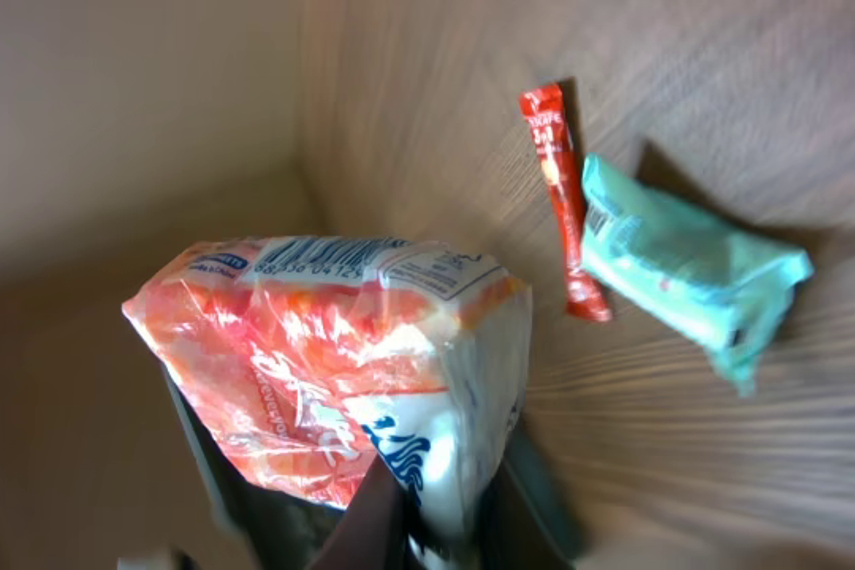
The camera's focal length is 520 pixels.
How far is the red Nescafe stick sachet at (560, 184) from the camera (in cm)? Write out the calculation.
Actual size ≈ 15.3 cm
Opposite edges: (538, 89), (591, 318)
Size in pixels = √((591 - 538)² + (318 - 89)²) = 235 px
Depth = focal length × actual size / size in pixels = 520 × 15.3 / 235 = 33.9 cm
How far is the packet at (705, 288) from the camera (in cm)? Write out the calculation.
Actual size ≈ 9.8 cm
Opposite edges: (586, 229), (777, 325)
Size in pixels = √((777 - 586)² + (325 - 229)²) = 214 px
Depth = focal length × actual size / size in pixels = 520 × 9.8 / 214 = 23.8 cm
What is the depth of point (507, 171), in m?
0.39
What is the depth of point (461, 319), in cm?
6.8
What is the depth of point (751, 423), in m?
0.28
